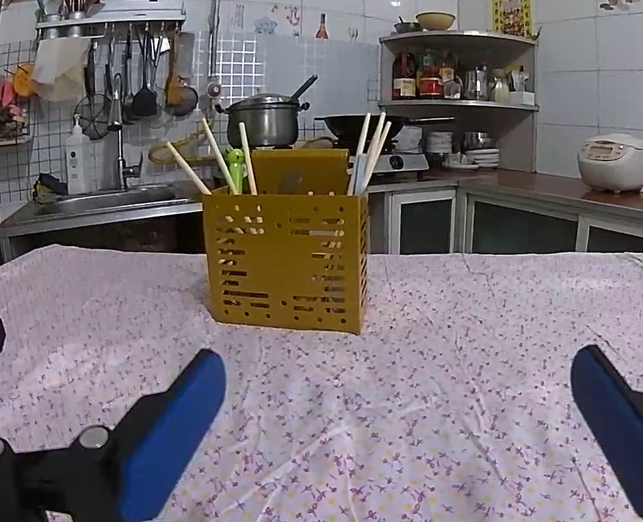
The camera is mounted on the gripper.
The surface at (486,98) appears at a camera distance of 169 cm.
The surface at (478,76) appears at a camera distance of 166 cm.
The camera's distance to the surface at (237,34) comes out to 153 cm.
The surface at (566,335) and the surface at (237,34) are 166 cm apart.
